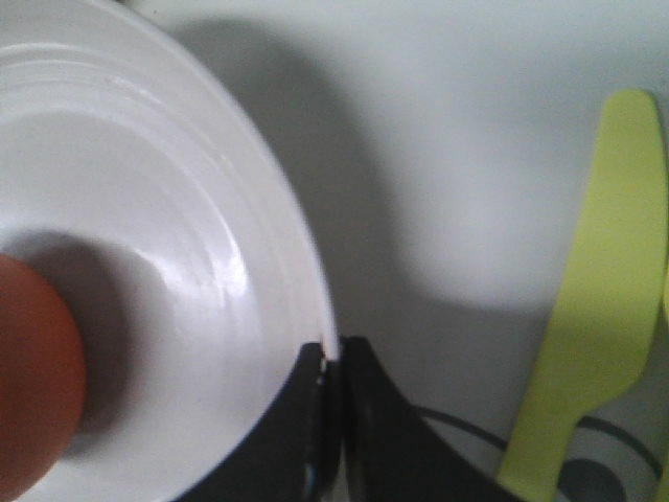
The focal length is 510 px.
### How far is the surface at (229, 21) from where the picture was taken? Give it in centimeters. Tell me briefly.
Close to 18.3 cm.

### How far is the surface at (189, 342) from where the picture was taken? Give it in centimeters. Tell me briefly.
Close to 14.6 cm.

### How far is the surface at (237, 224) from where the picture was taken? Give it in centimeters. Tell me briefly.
Close to 13.6 cm.

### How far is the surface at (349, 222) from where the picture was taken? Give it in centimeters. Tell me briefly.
Close to 15.4 cm.

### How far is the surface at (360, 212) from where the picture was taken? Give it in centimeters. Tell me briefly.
Close to 15.3 cm.

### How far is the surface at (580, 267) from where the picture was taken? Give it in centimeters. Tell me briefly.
Close to 12.6 cm.

